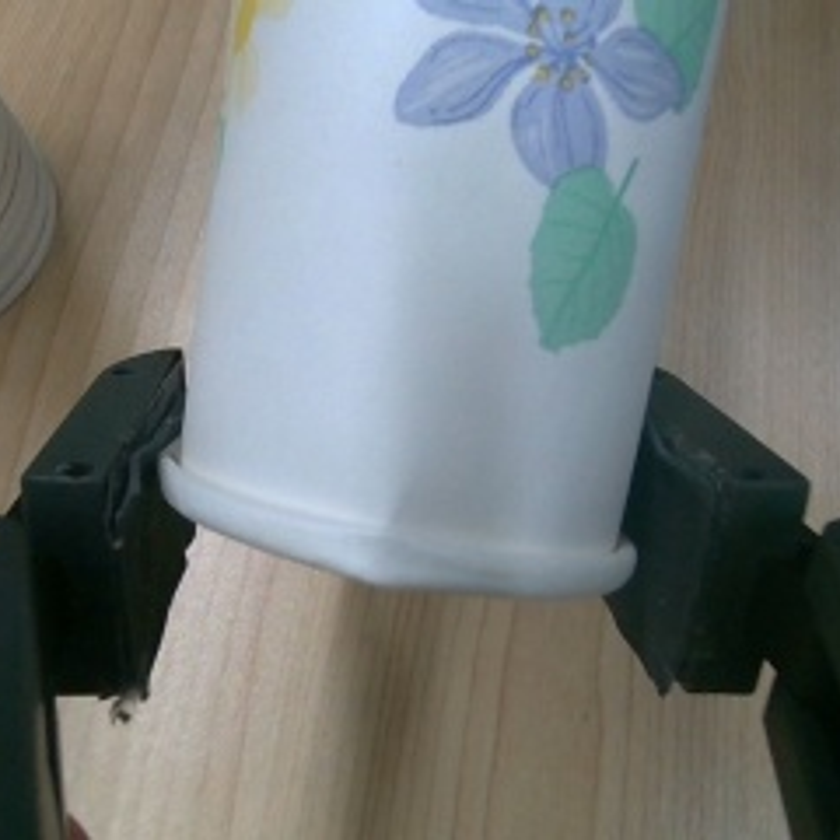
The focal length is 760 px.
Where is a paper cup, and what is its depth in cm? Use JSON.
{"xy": [463, 134], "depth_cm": 6.6}
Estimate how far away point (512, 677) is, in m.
0.146
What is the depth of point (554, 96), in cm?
6.5
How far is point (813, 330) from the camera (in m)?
0.163
